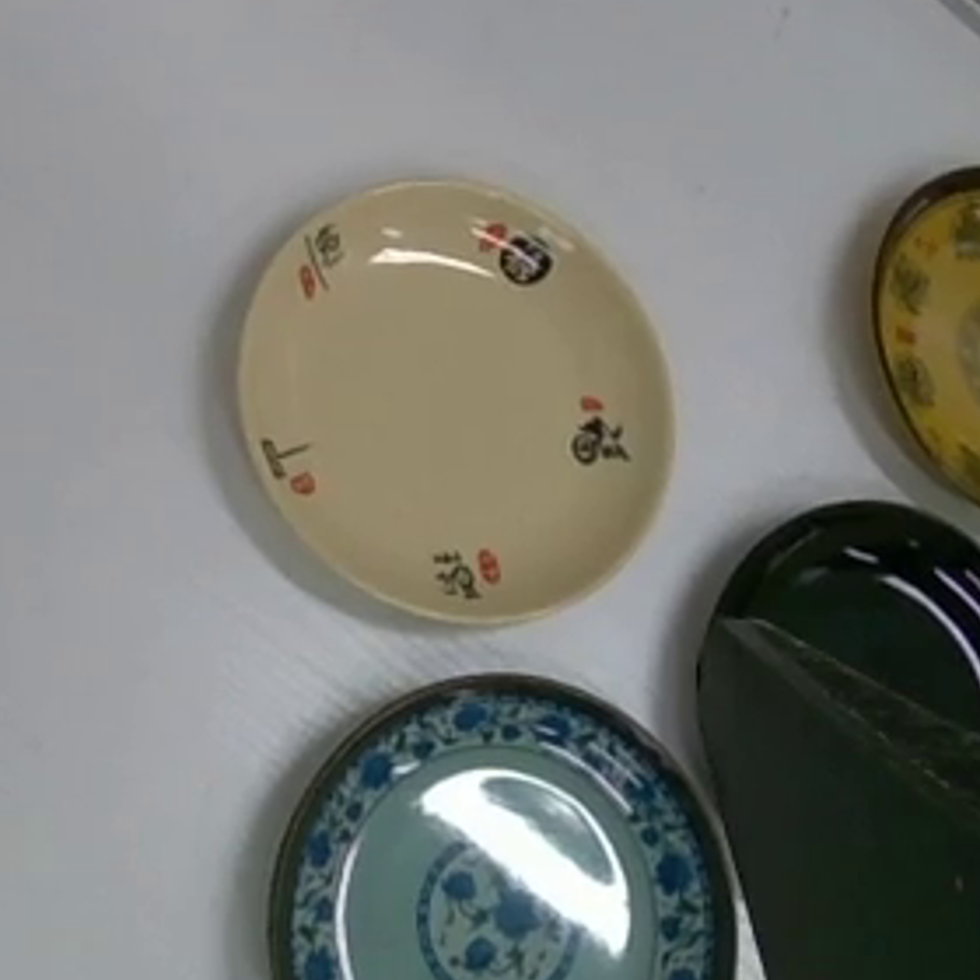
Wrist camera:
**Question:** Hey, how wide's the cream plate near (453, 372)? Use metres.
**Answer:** I'd say 0.15m.

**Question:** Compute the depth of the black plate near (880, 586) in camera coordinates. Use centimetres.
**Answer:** Close to 48cm.

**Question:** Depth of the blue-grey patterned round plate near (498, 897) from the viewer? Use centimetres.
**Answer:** Around 42cm.

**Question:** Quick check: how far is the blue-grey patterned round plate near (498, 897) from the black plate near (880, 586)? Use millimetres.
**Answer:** Roughly 181mm in a straight line.

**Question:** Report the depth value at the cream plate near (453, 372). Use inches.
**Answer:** About 18in from the camera.

